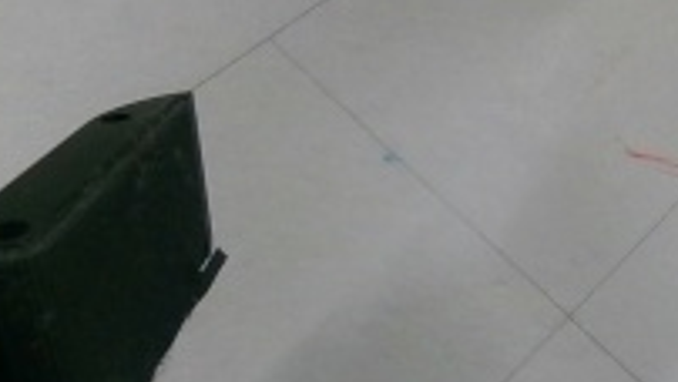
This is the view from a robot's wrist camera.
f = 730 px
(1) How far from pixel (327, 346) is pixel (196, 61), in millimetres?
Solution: My estimate is 74 mm.
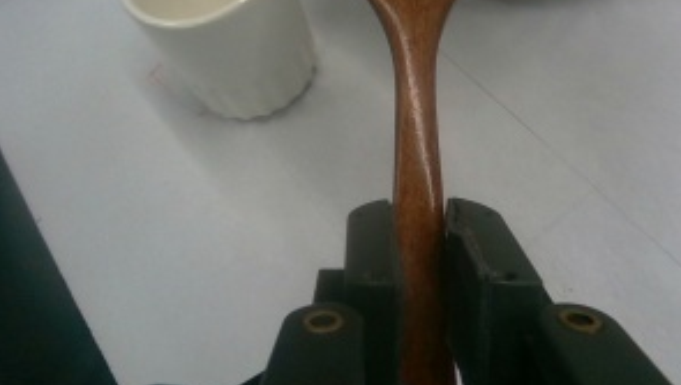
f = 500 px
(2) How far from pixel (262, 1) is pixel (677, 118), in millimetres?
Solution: My estimate is 174 mm.
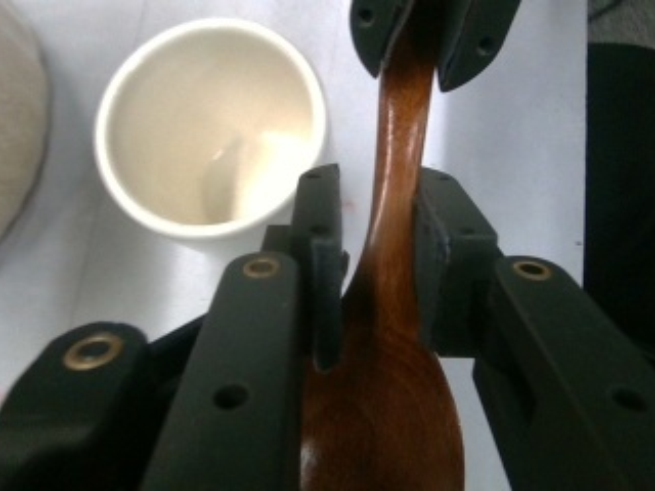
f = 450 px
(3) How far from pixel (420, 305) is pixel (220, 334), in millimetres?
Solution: My estimate is 45 mm.
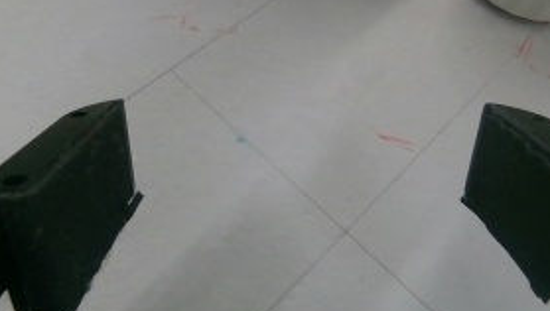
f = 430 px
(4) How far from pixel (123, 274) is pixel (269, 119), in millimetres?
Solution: My estimate is 75 mm.
